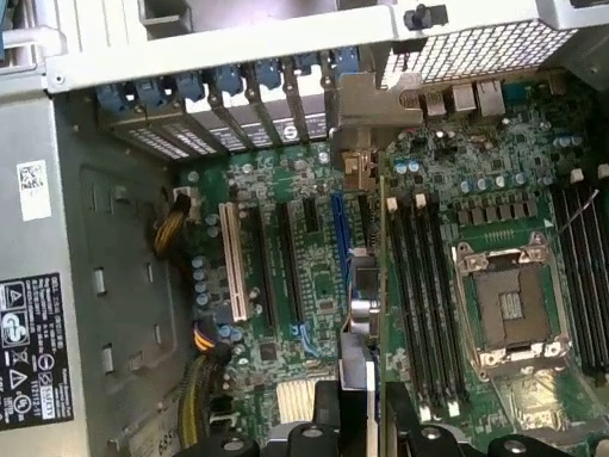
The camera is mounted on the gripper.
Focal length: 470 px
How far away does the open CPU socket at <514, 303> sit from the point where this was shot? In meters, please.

Approximately 0.341 meters.

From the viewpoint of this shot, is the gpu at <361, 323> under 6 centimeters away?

No.

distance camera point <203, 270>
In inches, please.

Estimated at 14.0 inches.

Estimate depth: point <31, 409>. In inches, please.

Looks like 8.2 inches.

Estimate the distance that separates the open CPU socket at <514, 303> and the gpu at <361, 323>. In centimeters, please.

Around 23.6 centimeters, point to point.

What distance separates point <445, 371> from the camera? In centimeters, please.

It's about 33.8 centimeters away.

